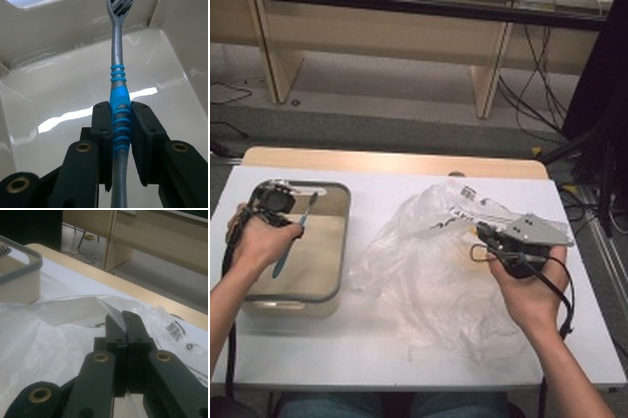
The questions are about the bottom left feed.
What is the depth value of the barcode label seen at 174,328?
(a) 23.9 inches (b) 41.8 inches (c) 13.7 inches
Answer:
c
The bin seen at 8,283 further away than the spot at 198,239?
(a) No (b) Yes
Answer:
a
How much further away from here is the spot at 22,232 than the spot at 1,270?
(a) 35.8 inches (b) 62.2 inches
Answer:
a
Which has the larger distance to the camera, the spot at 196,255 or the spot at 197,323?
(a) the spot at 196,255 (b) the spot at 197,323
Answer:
a
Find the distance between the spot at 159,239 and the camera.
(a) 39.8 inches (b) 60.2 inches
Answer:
b
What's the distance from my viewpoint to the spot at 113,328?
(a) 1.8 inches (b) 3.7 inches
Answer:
b
